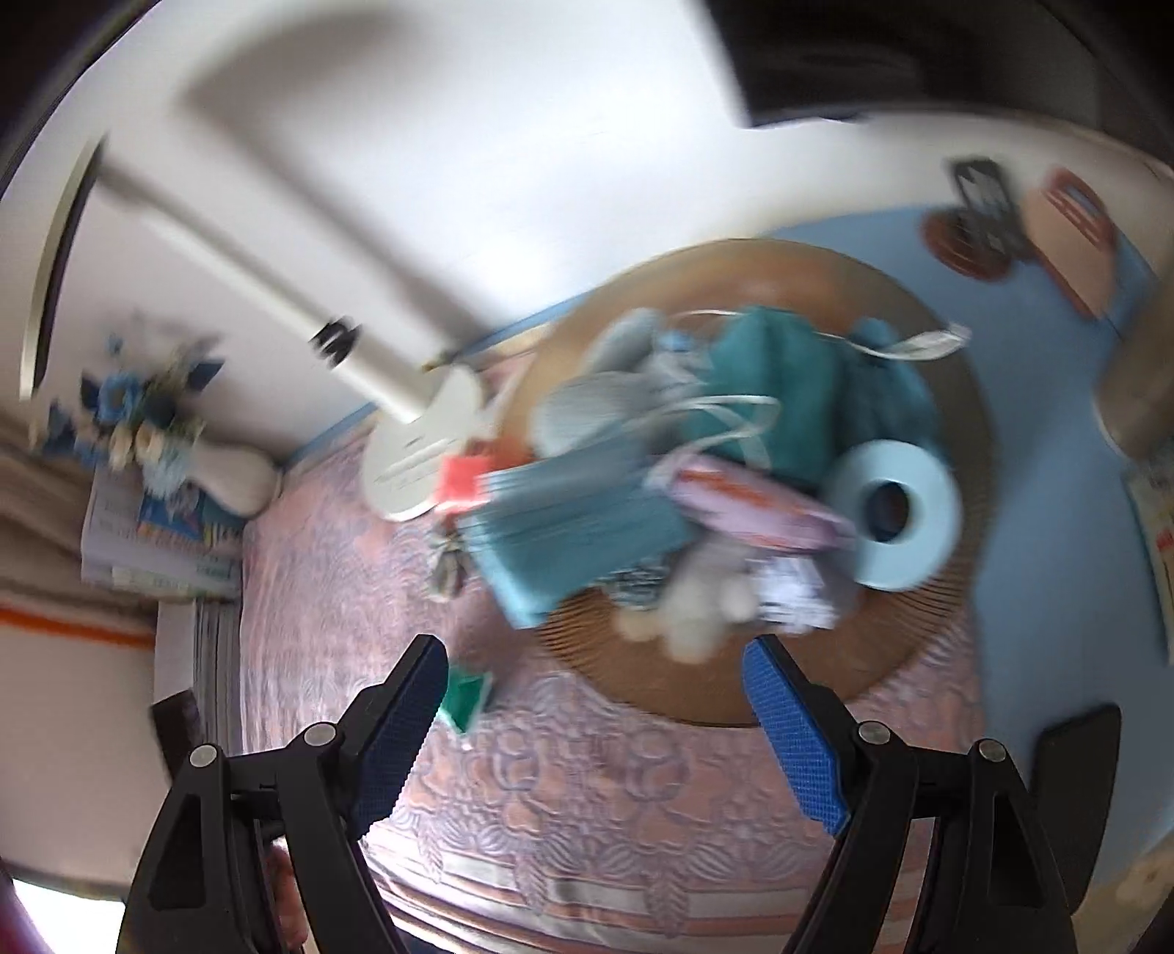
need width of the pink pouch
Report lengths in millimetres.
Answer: about 29 mm
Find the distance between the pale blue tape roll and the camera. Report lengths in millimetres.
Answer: about 166 mm
